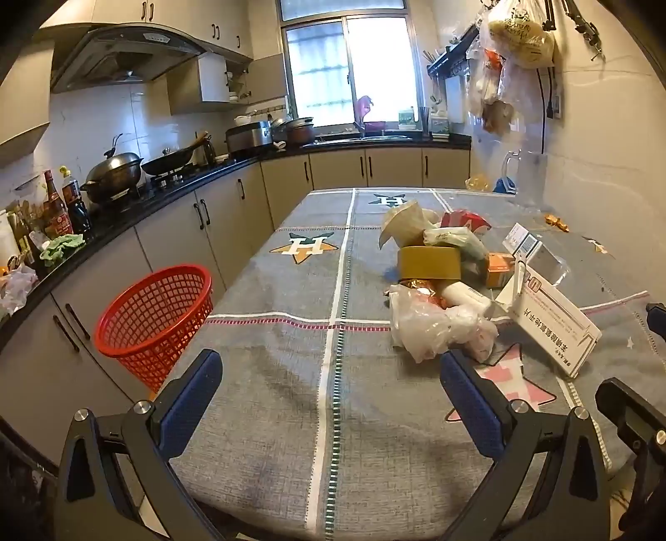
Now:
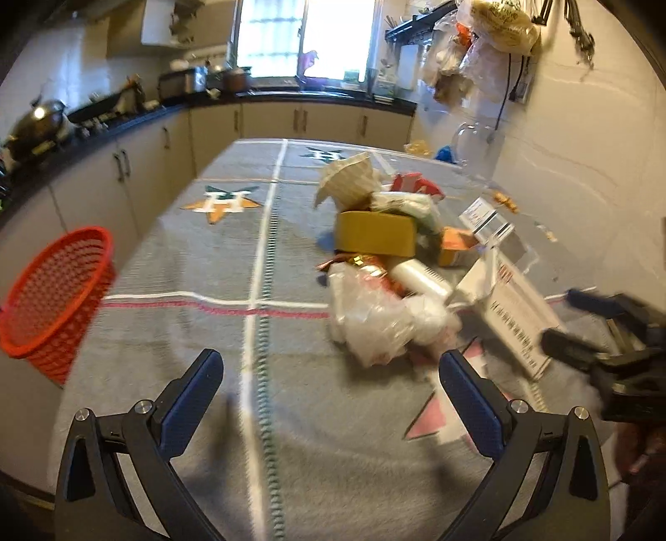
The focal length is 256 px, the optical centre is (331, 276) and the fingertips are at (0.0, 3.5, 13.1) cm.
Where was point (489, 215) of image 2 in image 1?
[523, 237]
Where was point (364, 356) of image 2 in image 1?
[414, 353]
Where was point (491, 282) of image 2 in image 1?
[517, 290]
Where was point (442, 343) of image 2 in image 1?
[478, 343]
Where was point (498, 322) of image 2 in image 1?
[531, 327]
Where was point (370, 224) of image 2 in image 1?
[421, 255]
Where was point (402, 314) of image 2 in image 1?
[442, 319]
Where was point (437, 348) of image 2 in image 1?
[474, 348]
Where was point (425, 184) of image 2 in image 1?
[470, 218]
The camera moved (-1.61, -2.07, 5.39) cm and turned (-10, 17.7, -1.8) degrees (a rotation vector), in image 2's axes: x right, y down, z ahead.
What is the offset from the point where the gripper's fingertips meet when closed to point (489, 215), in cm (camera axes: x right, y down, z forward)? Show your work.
Same point in image 1: (523, 237)
Lens distortion: too large to triangulate
Estimated depth ≈ 21.1 cm
Right of the camera ≈ 15.4 cm
Down from the camera ≈ -6.0 cm
Offset = (right, down, depth) - fingertips = (15.4, -6.0, 21.1) - (0.0, 3.5, 13.1) = (15.4, -9.5, 8.0) cm
If I closed now, would that point be between the fingertips? no
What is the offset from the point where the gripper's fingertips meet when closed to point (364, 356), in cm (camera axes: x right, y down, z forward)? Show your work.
Same point in image 1: (414, 353)
Lens distortion: small
Corrected for the turn = (414, 353) rotated by (10, -17.7, 1.8) degrees = (329, 305)
Parallax in y = 305 - 356 = -51 px
Pixels from centre = 305 - 276 = 29 px
Depth = (focal length × move down - pixels from centre × move ahead) / parallax = (256 × (-2.07) - 29 × 5.39) / (-51) = (-529.92 - 156.31) / (-51) = -686.23 / (-51) = 13.5 cm
Right of the camera = (x - centre x) × depth / focal length = (364 - 331) × 13.5 / 256 = 1.7 cm
Down from the camera = (y - centre y) × depth / focal length = (356 - 276) × 13.5 / 256 = 4.2 cm
Offset = (right, down, depth) - fingertips = (1.7, 4.2, 13.5) - (0.0, 3.5, 13.1) = (1.7, 0.7, 0.4) cm
If I closed now, would that point be between the fingertips? yes
